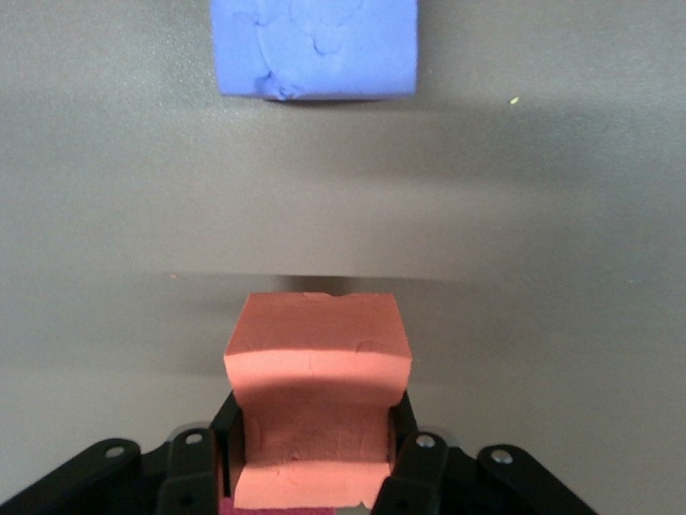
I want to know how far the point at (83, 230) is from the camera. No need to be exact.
21 cm
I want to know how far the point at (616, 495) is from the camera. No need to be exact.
25 cm
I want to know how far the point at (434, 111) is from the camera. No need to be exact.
18 cm
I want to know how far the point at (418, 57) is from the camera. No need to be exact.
17 cm
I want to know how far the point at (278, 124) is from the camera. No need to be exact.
19 cm
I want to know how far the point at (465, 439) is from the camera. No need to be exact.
24 cm
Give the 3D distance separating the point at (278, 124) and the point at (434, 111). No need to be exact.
7 cm
